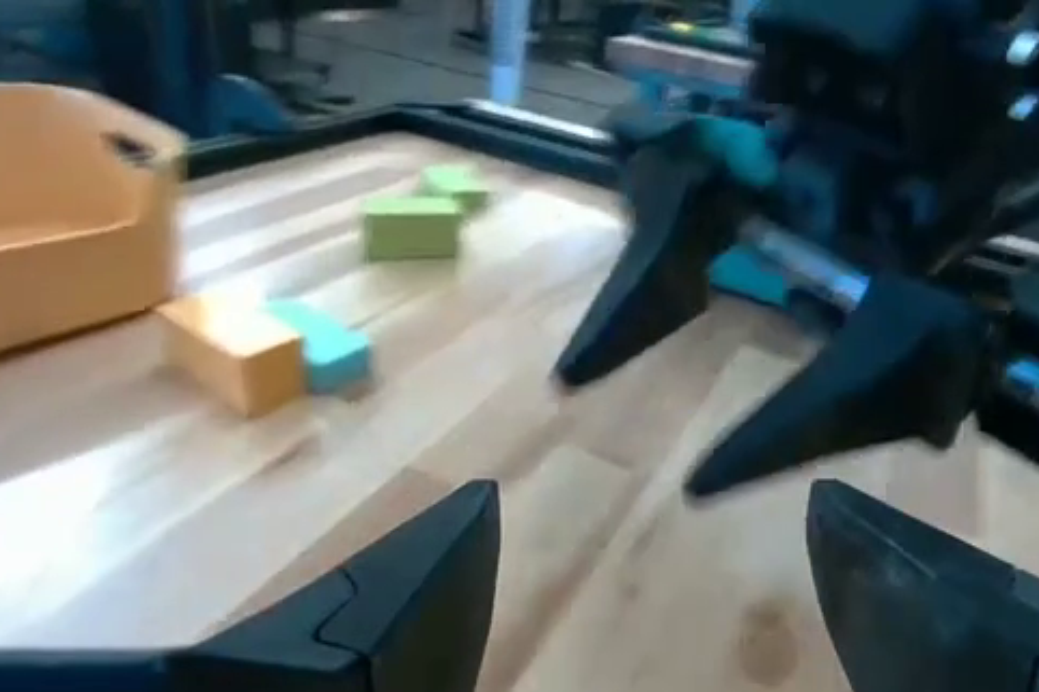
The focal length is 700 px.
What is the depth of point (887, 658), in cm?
8.4
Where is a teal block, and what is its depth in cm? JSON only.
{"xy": [337, 346], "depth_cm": 32.0}
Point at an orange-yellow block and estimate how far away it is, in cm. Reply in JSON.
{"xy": [236, 348], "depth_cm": 28.2}
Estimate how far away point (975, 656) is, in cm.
6.8
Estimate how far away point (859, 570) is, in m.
0.09
